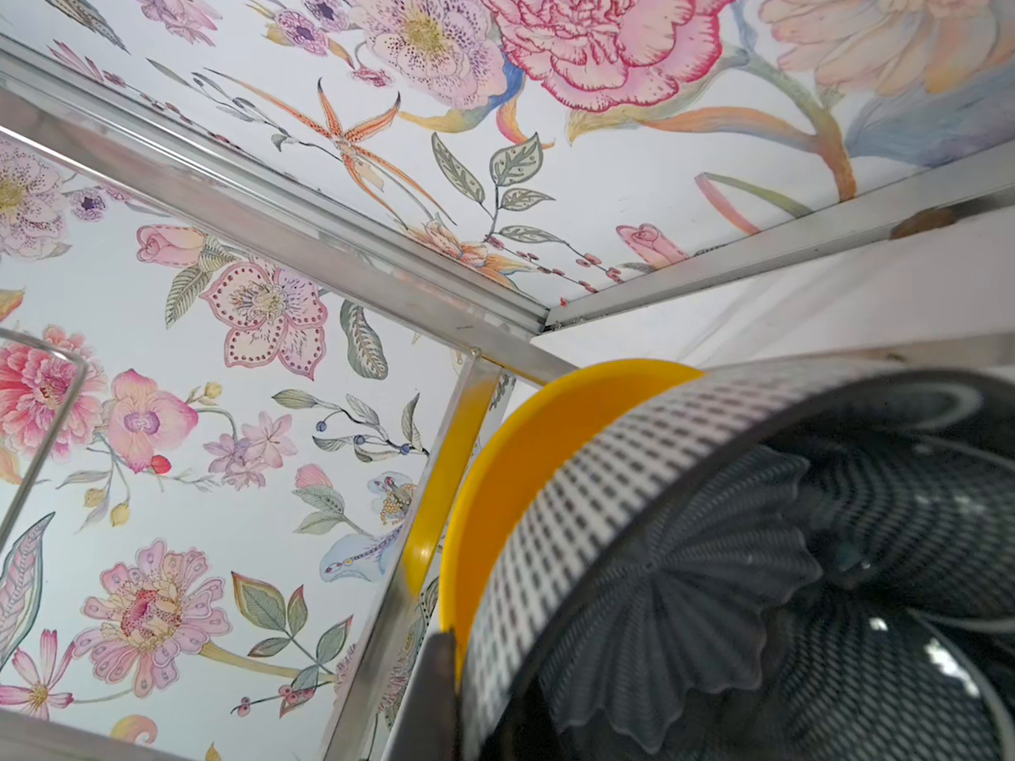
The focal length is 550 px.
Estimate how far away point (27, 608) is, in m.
0.58
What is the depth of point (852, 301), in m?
0.25
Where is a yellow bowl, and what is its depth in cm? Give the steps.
Location: (574, 408)
Edges: (438, 604), (634, 359)
Size in the image = √((634 − 438)² + (604 − 359)²) = 314 px
Physical size ≈ 7.8 cm
Distance from the camera = focal length × physical size ÷ size in the image = 550 × 7.8 ÷ 314 = 13.7 cm
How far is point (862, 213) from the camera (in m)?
0.28
